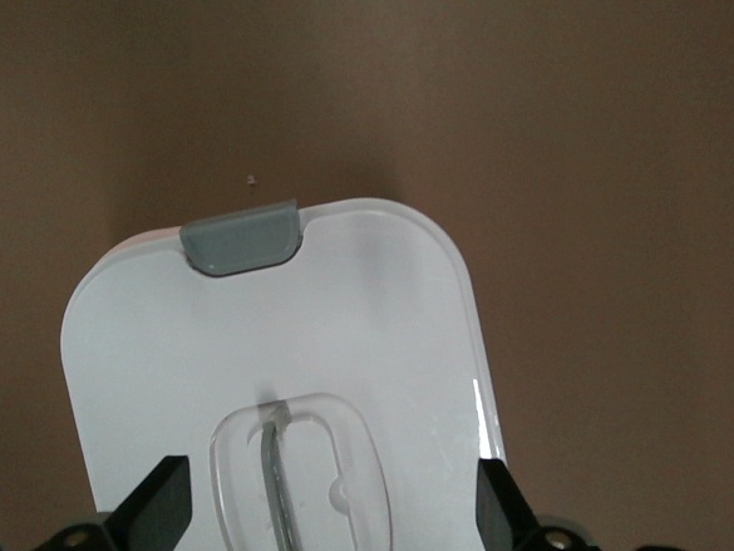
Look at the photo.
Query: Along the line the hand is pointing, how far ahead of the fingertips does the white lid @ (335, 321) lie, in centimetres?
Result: 10.7 cm
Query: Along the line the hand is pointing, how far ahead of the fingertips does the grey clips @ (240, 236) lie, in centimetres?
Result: 10.3 cm
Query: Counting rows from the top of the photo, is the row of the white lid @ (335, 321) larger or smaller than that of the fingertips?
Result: smaller
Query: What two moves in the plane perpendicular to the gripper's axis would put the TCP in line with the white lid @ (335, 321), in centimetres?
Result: left 0.5 cm, up 4.1 cm
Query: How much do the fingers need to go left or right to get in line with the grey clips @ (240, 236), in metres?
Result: left 0.056 m
